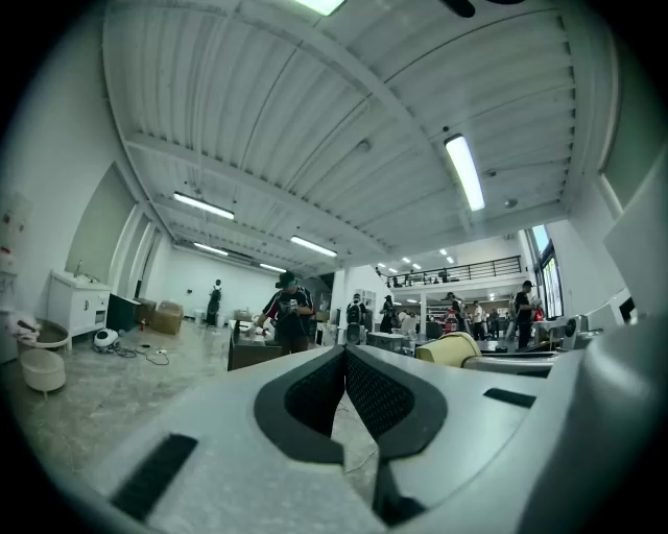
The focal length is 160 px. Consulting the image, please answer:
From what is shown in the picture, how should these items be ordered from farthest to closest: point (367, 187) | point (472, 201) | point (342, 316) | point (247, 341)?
point (342, 316) → point (367, 187) → point (472, 201) → point (247, 341)

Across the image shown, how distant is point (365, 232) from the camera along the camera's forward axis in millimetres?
3303

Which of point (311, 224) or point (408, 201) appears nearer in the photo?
point (408, 201)

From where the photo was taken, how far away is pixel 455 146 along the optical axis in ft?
3.22

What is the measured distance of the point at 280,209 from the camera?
2.76m

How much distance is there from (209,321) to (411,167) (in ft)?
22.03

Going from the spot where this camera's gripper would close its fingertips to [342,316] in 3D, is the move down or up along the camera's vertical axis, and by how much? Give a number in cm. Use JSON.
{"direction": "down", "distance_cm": 138.3}

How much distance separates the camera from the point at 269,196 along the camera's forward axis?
2.13 metres

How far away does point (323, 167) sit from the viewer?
180.7cm

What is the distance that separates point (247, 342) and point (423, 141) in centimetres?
263.8

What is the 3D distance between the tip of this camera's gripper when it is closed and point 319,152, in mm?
2045

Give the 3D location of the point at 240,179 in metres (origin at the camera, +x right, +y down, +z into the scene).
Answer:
(-1.365, -1.212, 1.827)

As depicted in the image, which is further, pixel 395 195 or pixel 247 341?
pixel 395 195

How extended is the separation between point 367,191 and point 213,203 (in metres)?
3.03

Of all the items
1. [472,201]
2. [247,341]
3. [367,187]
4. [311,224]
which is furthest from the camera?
[311,224]

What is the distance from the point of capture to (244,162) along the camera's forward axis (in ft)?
5.63

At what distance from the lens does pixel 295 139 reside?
1433mm

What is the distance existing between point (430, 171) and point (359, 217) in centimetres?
144.0

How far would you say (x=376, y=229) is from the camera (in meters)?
3.16

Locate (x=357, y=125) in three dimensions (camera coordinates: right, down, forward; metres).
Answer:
(0.184, -1.393, 1.242)

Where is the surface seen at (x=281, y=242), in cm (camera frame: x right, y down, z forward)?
(-156.5, -66.3, 413.5)

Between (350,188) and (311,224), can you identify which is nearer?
(350,188)

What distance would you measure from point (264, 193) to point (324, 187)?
2.875 feet

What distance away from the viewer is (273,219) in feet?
10.27

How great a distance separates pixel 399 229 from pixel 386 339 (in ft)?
7.67

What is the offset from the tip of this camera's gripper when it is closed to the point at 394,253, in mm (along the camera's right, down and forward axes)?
(1367, -372, 3686)

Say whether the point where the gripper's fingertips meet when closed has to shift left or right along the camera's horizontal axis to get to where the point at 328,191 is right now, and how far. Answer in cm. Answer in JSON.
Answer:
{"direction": "left", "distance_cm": 16.5}
